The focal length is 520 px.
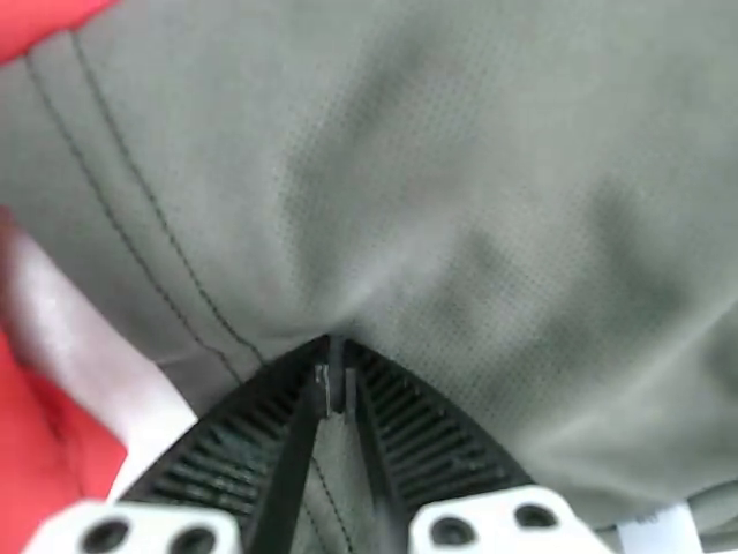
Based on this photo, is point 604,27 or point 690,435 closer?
point 604,27

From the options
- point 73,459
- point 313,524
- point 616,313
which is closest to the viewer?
point 73,459

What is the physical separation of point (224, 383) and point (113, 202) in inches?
2.25

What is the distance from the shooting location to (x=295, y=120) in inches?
4.90

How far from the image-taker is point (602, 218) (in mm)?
136

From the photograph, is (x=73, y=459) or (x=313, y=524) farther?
(x=313, y=524)

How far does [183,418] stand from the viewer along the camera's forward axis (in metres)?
0.13

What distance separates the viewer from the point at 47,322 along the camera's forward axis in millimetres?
121

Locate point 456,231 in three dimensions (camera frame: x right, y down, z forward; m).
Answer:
(0.022, -0.012, 0.136)

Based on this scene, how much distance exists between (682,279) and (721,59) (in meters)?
0.06

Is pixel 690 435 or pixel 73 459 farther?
pixel 690 435

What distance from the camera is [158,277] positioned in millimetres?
135

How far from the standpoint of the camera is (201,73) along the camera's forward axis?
12.1 cm

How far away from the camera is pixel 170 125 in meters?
0.12

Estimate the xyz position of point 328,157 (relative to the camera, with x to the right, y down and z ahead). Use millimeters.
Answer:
(-10, -29, 128)

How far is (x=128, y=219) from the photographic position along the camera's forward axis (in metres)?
0.13

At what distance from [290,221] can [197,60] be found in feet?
0.14

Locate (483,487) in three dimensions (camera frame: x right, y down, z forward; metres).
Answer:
(0.022, 0.040, 0.100)

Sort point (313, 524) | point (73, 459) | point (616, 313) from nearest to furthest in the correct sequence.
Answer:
point (73, 459) < point (616, 313) < point (313, 524)

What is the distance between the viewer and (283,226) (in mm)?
131

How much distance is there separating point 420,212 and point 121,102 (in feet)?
0.25

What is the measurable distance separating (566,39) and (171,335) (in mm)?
126

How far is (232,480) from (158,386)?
0.04m
